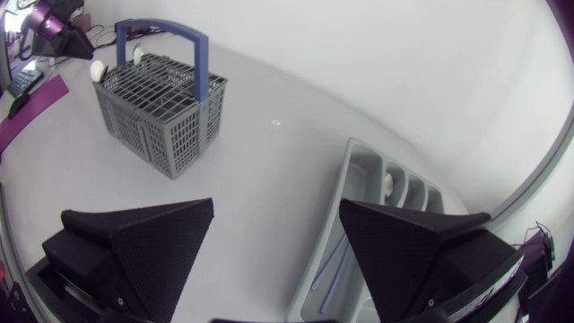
1. How far off is the spot at <405, 133> from whoever took this picture? No need to be exact. Answer in a sentence.
The range from the camera to the spot at <405, 133> is 60 cm.
2. Is the distance from the camera to the spot at <394, 96> smaller than the distance from the camera to the spot at <210, 288>? Reply YES or NO.
NO
3. I'd like the distance from the camera to the spot at <258, 94>. No need to be exact. Answer in a sentence.
The spot at <258, 94> has a depth from the camera of 53 cm.
4. Please tell me the depth of the spot at <382, 161> as seen from the camera. No need to be exact. Answer in a sentence.
In this image, the depth of the spot at <382, 161> is roughly 38 cm.
5. From where this photo was taken, how far away is the spot at <184, 32>? No need to be exact. Answer in a sentence.
The spot at <184, 32> sits 20 cm from the camera.
6. Find the distance between the spot at <316, 264> and the camera. No need to be exact. Answer in a sentence.
The depth of the spot at <316, 264> is 22 cm.
